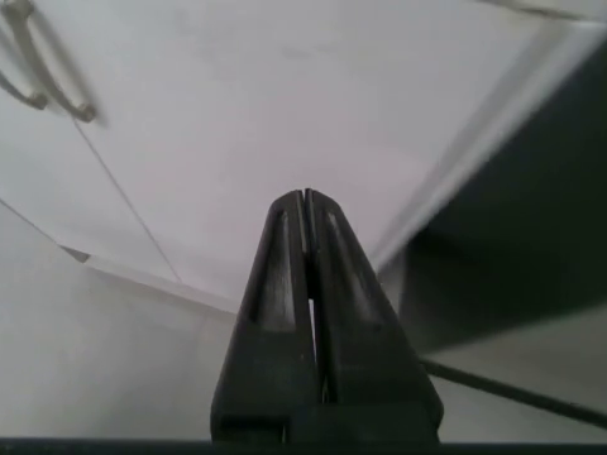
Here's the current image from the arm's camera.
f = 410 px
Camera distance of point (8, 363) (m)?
about 0.92 m
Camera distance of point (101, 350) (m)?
about 0.95 m
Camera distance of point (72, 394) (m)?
about 0.90 m
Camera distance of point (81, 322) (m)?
about 0.97 m
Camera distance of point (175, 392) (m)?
about 0.92 m
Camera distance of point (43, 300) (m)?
about 0.99 m
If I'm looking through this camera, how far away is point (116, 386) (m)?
about 0.92 m
